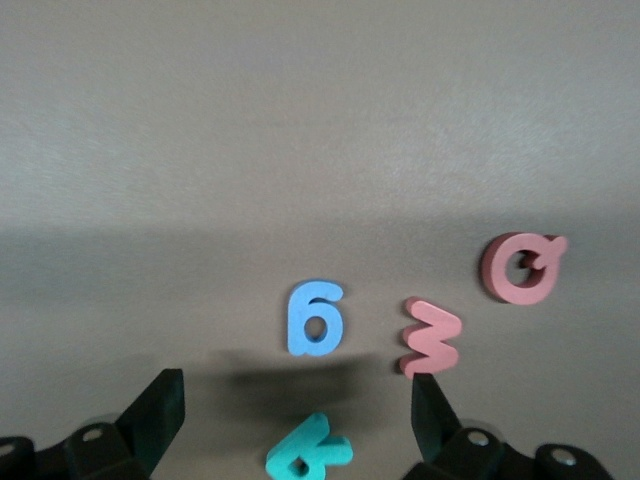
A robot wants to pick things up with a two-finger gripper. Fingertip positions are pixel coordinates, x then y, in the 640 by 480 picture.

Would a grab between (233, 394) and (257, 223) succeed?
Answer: No

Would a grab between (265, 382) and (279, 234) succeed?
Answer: No

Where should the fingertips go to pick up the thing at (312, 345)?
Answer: [[263, 316], [366, 315]]

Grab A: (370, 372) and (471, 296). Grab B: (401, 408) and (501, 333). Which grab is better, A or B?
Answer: A

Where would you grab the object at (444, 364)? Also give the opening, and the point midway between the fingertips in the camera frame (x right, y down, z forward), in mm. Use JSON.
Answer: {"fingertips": [[383, 327], [474, 336]], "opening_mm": 44, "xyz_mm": [49, 40, 177]}

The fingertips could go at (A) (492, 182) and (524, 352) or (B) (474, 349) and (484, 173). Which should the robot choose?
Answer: A

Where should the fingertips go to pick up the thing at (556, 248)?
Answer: [[501, 324], [536, 206]]

